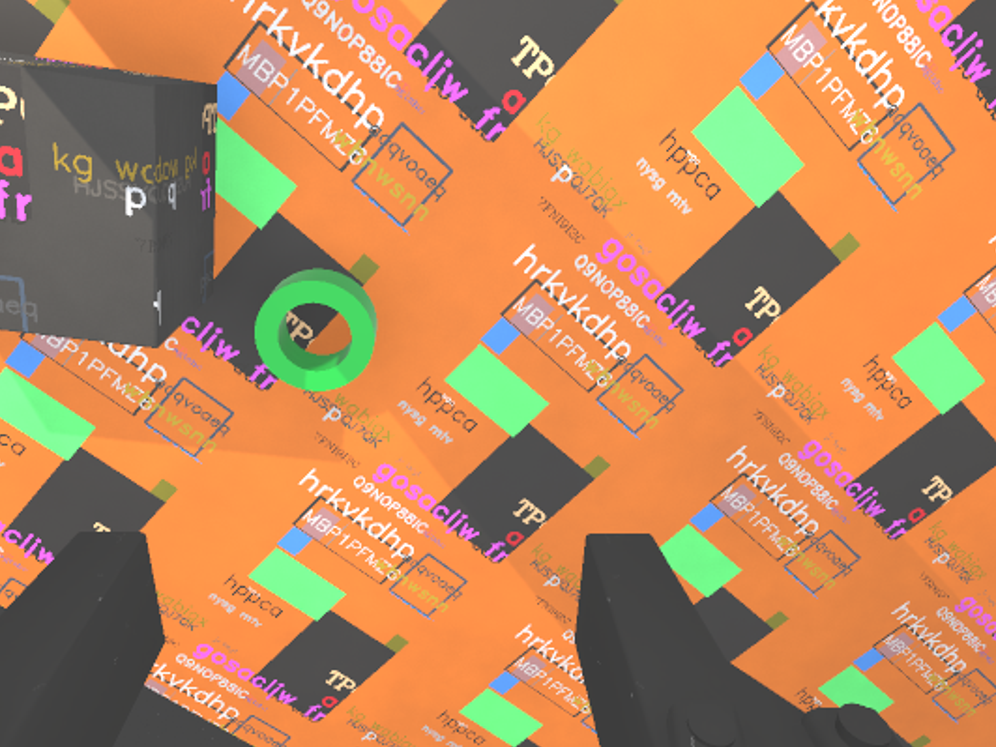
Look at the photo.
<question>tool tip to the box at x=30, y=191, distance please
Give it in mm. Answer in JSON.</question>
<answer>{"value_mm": 188}</answer>
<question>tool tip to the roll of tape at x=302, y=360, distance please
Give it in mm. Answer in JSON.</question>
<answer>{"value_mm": 209}</answer>
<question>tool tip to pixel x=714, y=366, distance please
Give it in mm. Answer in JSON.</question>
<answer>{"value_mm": 263}</answer>
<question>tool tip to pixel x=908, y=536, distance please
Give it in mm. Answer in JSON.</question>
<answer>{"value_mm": 381}</answer>
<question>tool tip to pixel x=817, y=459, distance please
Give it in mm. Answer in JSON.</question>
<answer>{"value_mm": 318}</answer>
